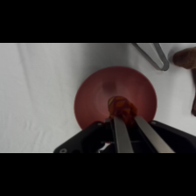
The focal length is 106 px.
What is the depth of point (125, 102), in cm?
12.9
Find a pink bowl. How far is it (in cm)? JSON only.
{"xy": [97, 97], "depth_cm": 27.4}
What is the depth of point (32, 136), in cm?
31.0
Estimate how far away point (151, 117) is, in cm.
23.6
